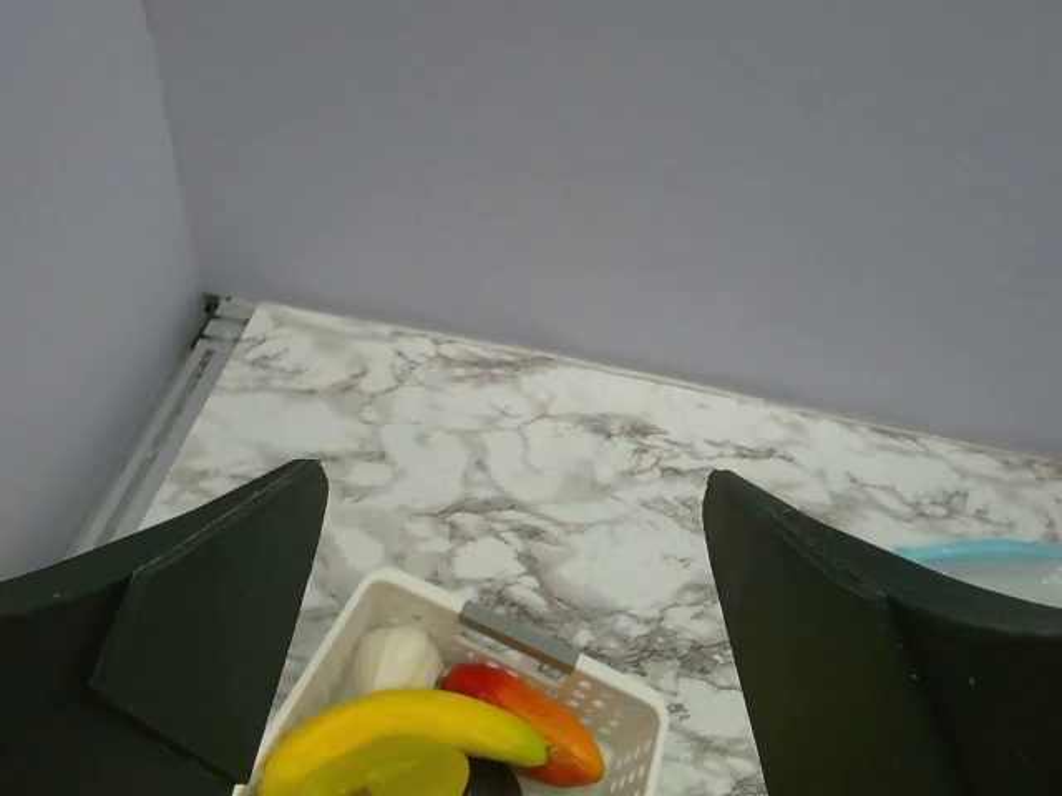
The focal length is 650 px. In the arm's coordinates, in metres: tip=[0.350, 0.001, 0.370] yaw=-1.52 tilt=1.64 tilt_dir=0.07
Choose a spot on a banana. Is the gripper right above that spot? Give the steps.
Banana: at (400, 730)
Spot straight below the gripper: (407, 779)
Error right in the picture ≈ -0.006 m
Error up in the picture ≈ 0.026 m
Picture right, in the arm's axes = (cos(yaw), sin(yaw)) = (cos(-1.52), sin(-1.52)) = (0.051, -0.999)
Picture up, in the arm's axes = (-sin(yaw), cos(yaw)) = (0.999, 0.051)
Move = error right * picture right + error up * picture up = -0.006 * (0.051, -0.999) + 0.026 * (0.999, 0.051) = (0.026, 0.007) m
Goal = tip + move = (0.350, 0.001) + (0.026, 0.007) = (0.376, 0.008) m
Distance to move = sqrt(0.026^2 + 0.007^2) = 0.027 m
Lined up (within 0.02 m)? 0.027 >= 0.02, so no
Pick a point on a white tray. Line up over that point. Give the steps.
White tray: at (639, 705)
Spot straight below the gripper: (407, 779)
Error right in the picture ≈ 0.139 m
Error up in the picture ≈ 0.055 m
Picture right, in the arm's axes = (cos(yaw), sin(yaw)) = (cos(-1.52), sin(-1.52)) = (0.051, -0.999)
Picture up, in the arm's axes = (-sin(yaw), cos(yaw)) = (0.999, 0.051)
Move = error right * picture right + error up * picture up = 0.139 * (0.051, -0.999) + 0.055 * (0.999, 0.051) = (0.062, -0.136) m
Goal = tip + move = (0.350, 0.001) + (0.062, -0.136) = (0.412, -0.135) m
Distance to move = sqrt(0.062^2 + (-0.136)^2) = 0.149 m
Lined up already (within 0.02 m)? 0.149 >= 0.02, so no
